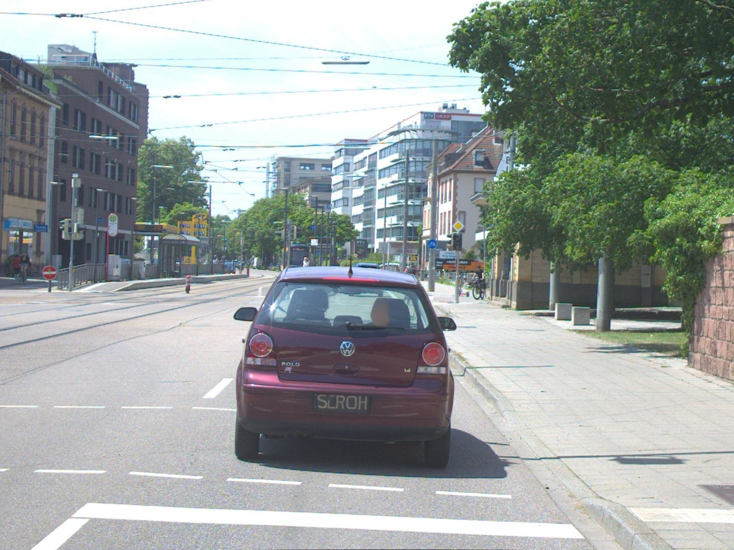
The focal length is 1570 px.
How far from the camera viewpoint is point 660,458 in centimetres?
1266

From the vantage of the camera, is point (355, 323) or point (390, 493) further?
point (355, 323)

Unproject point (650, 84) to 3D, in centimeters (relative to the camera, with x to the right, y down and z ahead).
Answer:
(532, -355, 2939)

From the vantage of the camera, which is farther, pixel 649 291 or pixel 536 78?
pixel 649 291

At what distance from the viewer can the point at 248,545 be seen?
8.36m

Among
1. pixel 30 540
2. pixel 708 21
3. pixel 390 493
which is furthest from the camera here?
pixel 708 21

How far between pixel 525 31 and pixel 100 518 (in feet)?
57.3

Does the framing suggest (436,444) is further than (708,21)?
No

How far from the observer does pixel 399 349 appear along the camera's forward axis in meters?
11.0

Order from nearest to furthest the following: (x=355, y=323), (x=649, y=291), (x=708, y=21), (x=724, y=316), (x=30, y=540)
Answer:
(x=30, y=540)
(x=355, y=323)
(x=724, y=316)
(x=708, y=21)
(x=649, y=291)

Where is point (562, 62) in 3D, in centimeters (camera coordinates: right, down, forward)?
(315, -341, 2530)

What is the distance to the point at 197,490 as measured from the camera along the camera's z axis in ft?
33.3

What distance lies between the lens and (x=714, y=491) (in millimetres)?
10491

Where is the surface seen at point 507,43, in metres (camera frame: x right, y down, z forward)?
(2.35, -3.87, 26.36)

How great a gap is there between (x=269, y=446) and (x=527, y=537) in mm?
3567

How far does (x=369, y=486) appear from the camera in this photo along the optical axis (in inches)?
423

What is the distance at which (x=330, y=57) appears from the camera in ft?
186

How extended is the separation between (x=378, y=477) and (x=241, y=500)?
1.60 meters

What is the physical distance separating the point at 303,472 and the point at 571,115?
17.4 m

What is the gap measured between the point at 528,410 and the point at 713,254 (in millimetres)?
5185

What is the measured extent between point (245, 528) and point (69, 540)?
107 centimetres

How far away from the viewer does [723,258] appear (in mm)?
20317

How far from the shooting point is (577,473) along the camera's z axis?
38.7ft
